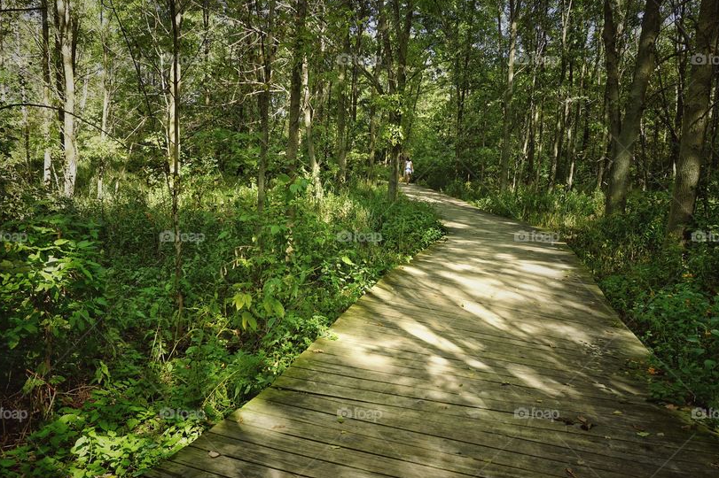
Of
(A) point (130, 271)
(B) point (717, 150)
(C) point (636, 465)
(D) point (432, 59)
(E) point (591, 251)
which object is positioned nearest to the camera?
(C) point (636, 465)

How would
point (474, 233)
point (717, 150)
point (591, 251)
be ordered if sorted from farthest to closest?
point (717, 150), point (474, 233), point (591, 251)

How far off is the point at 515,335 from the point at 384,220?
5.76 m

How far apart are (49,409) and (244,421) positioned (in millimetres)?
1655

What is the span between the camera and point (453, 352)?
4555 mm

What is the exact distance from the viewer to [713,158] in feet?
41.9

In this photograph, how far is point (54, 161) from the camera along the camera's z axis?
16.8 metres

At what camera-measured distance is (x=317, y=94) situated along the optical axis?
15253 millimetres

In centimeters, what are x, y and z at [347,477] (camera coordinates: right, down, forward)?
(-8, 159, 261)

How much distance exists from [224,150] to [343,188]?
4.17m

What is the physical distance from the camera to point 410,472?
2692 mm

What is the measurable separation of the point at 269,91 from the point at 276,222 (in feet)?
6.20

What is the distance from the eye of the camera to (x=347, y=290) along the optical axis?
6.19 metres

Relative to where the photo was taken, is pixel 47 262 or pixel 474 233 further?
pixel 474 233

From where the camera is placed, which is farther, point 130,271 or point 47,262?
point 130,271

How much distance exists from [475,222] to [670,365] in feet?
30.8

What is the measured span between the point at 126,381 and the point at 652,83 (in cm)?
2583

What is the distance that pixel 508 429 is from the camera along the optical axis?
10.6 feet

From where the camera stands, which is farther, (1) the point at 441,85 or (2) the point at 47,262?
(1) the point at 441,85

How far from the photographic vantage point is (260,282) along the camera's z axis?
16.1 ft

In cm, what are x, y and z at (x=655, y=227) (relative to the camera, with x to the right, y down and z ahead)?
(621, -22, 878)

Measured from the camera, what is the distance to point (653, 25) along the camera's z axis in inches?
364

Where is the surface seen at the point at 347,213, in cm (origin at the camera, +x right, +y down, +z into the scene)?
(-33, -62, 1014)
